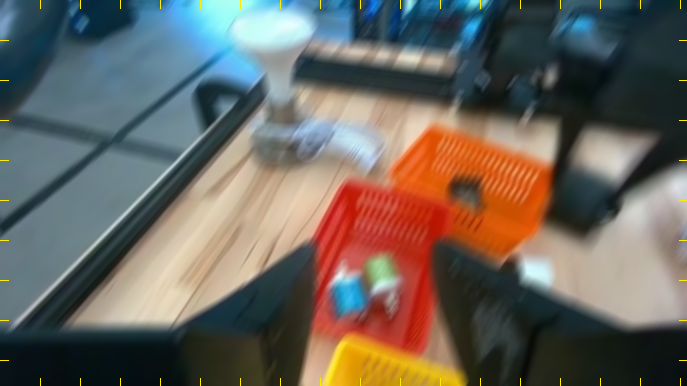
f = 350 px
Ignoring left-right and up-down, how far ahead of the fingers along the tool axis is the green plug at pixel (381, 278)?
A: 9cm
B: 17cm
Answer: B: 17cm
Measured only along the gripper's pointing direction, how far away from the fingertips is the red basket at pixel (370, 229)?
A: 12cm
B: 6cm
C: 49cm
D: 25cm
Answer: D: 25cm
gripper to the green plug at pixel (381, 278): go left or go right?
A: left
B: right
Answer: B: right
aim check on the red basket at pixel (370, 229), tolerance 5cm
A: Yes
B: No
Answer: B: No
